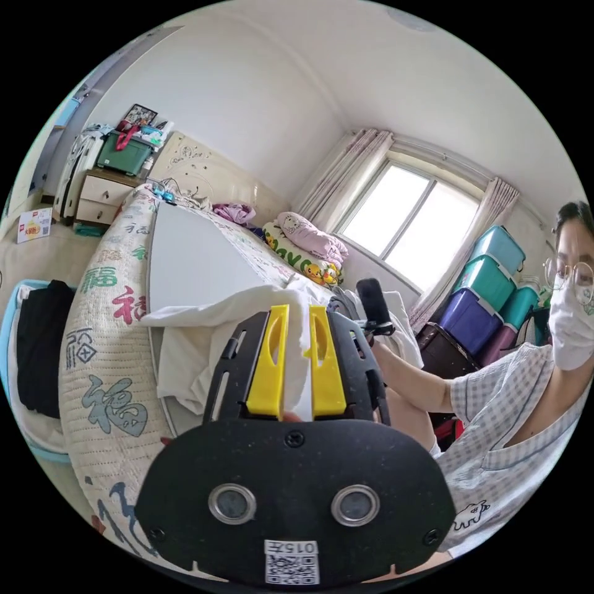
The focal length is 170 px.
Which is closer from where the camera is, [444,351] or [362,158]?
[444,351]

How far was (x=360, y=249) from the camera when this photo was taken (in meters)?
2.121

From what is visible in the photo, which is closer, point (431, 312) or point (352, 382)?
point (352, 382)

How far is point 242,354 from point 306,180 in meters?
3.109

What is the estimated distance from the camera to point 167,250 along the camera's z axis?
45.2 centimetres

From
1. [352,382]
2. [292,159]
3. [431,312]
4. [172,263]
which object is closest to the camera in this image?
[352,382]

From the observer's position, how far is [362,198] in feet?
7.143

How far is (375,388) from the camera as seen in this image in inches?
2.61

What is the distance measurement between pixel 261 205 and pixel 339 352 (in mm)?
2608

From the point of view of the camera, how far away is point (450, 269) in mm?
1234

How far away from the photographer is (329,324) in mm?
101

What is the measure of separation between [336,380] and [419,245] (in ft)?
7.685

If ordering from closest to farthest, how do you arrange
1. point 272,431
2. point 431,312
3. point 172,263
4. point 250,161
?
point 272,431 → point 172,263 → point 431,312 → point 250,161

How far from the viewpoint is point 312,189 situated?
7.412 feet

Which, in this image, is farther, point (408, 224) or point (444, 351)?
point (408, 224)

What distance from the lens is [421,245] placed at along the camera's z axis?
5.693 ft

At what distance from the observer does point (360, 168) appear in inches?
73.76

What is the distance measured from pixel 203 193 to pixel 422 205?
272.3 centimetres

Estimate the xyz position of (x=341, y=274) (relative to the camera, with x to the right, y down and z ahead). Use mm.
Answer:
(492, -327, 1957)

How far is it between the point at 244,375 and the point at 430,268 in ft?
7.433

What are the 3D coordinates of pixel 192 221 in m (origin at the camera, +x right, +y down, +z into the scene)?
(-0.664, -0.503, 0.890)

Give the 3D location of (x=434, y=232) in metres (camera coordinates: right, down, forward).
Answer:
(1.660, -0.858, 1.626)

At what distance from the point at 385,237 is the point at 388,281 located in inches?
26.80
